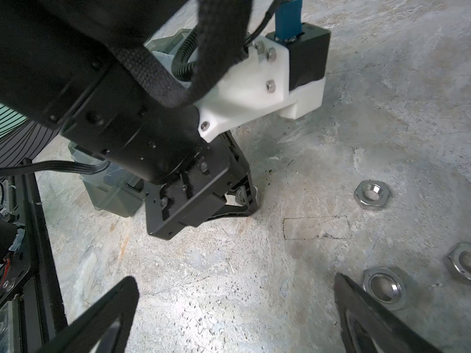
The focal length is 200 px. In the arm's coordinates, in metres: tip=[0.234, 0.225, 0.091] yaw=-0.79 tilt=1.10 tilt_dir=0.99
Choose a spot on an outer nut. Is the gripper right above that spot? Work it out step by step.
Outer nut: pixel (371, 191)
Spot straight below the gripper: (271, 298)
Error right in the image ≈ 0.095 m
Error up in the image ≈ 0.070 m
Image right, in the arm's axes = (cos(yaw), sin(yaw)) = (cos(-0.79), sin(-0.79)) = (0.704, -0.710)
Image up, in the arm's axes = (-sin(yaw), cos(yaw)) = (0.710, 0.704)
Move = error right × image right + error up × image up = 0.095 × (0.704, -0.710) + 0.070 × (0.710, 0.704) = (0.117, -0.018) m
Goal = tip + move = (0.234, 0.225) + (0.117, -0.018) = (0.351, 0.207) m
Distance to move = √(0.117² + (-0.018)²) = 0.118 m
Lined up (within 0.02 m)? 0.118 ≥ 0.02, so no
